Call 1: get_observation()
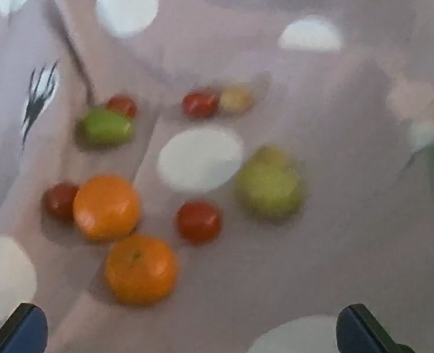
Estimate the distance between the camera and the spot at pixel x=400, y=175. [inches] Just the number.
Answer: 8.4
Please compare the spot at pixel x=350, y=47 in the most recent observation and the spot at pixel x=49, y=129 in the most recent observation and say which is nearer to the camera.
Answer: spot at pixel x=49, y=129 in the most recent observation
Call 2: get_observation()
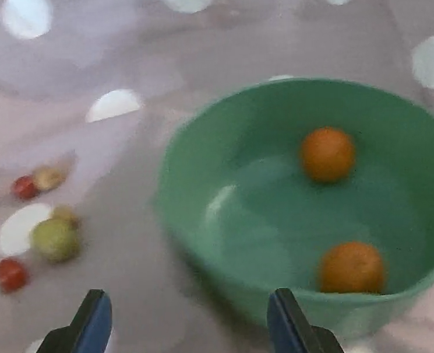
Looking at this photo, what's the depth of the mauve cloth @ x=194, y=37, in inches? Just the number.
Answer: 16.3
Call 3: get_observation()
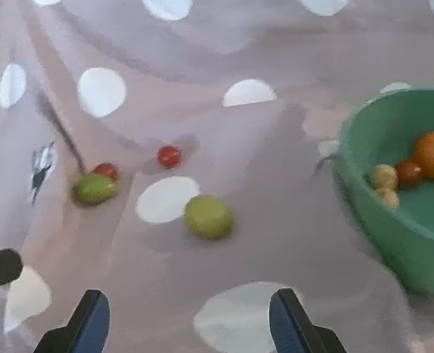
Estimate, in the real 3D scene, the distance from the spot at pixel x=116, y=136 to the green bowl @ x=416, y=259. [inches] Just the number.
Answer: 14.5
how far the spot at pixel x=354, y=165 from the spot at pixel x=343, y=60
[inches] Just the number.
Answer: 10.8
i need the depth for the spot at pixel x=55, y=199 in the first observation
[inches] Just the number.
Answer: 9.4
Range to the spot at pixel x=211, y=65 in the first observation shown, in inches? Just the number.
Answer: 13.1
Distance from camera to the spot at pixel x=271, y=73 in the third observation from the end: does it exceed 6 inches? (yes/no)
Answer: yes
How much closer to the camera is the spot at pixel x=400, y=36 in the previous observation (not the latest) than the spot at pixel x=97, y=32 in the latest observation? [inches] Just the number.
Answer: 2.9
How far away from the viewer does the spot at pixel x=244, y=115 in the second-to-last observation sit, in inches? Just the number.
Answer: 11.4
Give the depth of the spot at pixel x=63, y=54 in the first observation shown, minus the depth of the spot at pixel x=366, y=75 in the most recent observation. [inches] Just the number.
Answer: -5.3
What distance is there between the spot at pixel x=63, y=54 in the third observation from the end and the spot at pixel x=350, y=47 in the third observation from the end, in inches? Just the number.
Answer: 11.5
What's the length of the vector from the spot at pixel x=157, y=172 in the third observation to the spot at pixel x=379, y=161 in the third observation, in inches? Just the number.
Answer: 9.6
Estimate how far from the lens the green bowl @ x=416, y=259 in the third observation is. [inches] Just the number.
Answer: 7.4
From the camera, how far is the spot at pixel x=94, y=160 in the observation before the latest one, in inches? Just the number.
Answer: 14.6
